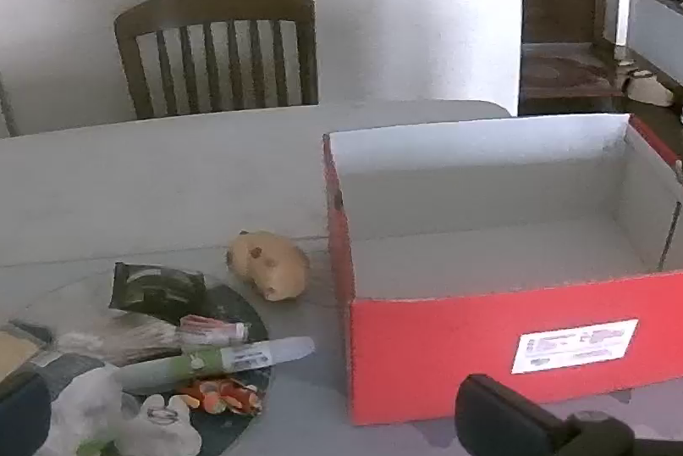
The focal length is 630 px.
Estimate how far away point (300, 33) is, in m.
1.309
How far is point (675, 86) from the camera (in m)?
2.347
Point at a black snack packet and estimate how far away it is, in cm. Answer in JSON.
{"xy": [149, 289], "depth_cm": 48.7}
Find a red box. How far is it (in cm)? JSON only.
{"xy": [544, 254], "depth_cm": 50.5}
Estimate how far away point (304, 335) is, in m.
0.469
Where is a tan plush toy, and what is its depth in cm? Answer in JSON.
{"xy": [261, 258], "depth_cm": 48.3}
